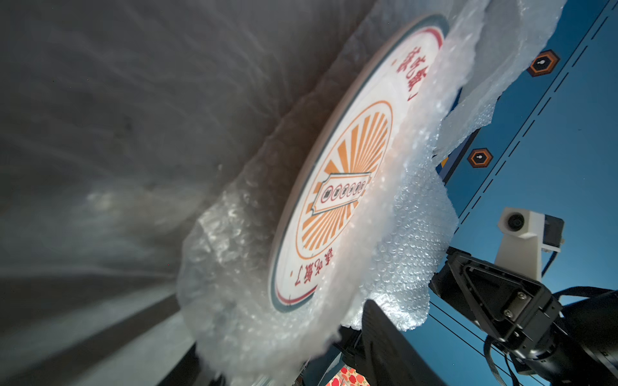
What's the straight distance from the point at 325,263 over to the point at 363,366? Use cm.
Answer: 34.0 centimetres
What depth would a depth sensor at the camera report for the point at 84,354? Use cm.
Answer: 6.4 centimetres
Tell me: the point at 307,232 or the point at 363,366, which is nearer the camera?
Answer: The point at 307,232
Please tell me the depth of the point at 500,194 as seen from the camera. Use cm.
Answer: 50.0 centimetres
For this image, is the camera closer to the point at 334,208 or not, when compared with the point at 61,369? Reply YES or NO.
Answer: NO
